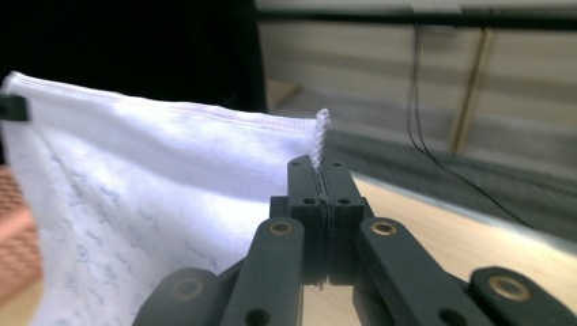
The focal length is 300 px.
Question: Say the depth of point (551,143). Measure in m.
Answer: 1.37 metres

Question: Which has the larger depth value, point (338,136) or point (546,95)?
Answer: point (338,136)

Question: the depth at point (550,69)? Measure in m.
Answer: 1.05 metres

